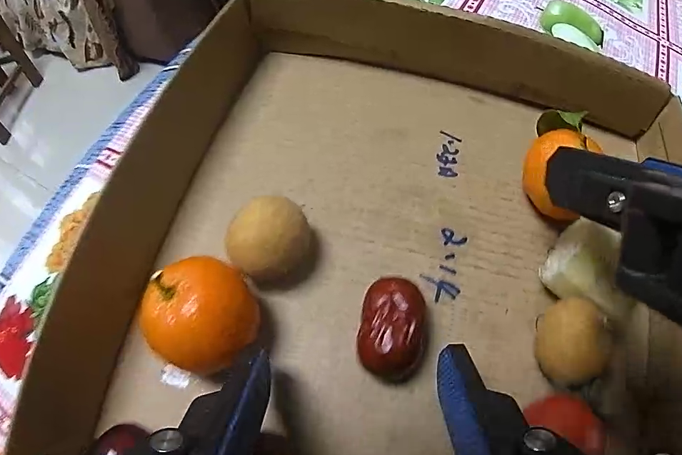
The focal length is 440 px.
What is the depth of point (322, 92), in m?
0.186
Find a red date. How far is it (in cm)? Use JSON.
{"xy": [392, 329], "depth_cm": 12.4}
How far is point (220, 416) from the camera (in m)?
0.085
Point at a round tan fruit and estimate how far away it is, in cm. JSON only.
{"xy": [268, 233], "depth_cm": 13.4}
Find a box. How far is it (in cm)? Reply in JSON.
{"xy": [328, 101], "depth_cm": 18.4}
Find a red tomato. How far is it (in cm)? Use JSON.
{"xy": [566, 416], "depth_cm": 10.3}
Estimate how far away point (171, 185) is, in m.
0.157
